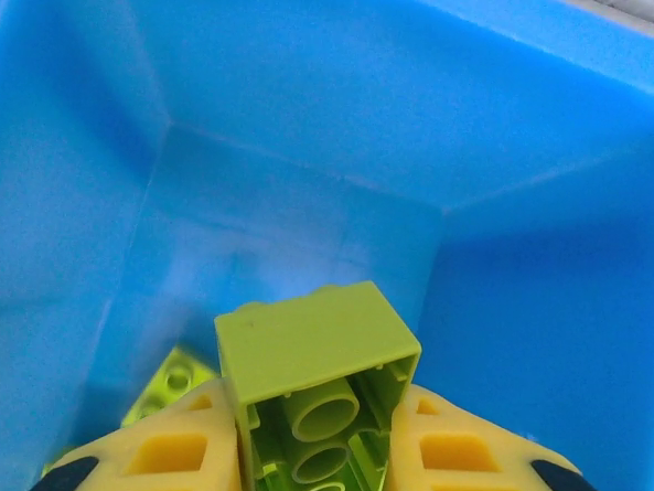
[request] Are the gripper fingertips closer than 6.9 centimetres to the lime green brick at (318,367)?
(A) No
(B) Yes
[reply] B
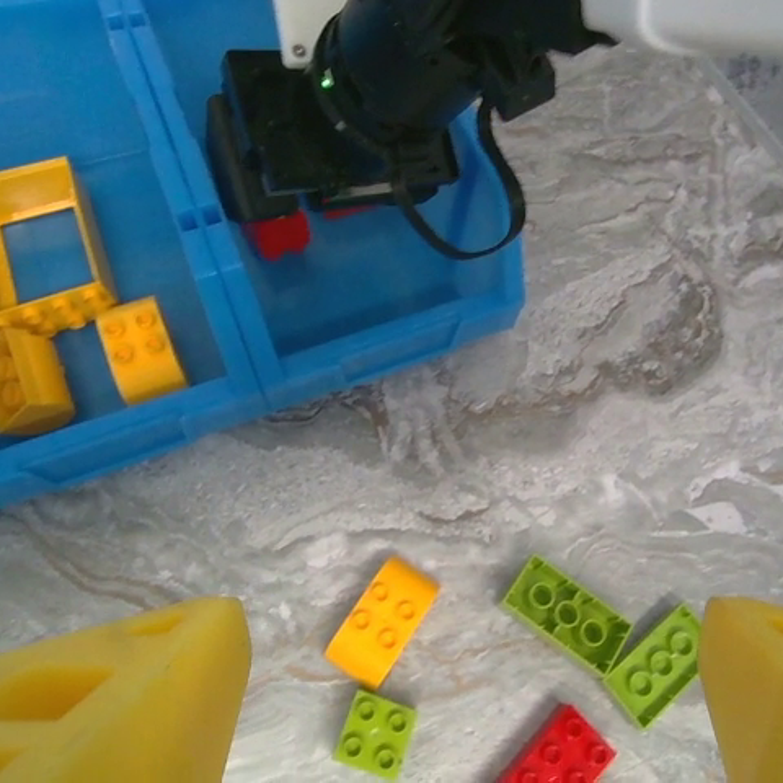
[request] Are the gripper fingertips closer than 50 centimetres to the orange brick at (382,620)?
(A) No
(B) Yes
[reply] B
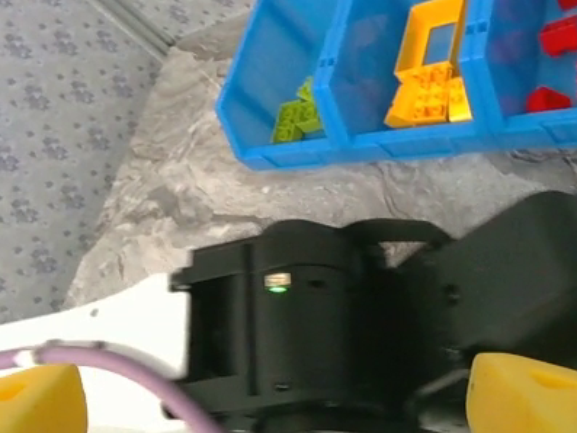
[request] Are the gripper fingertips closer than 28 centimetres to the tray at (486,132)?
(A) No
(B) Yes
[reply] A
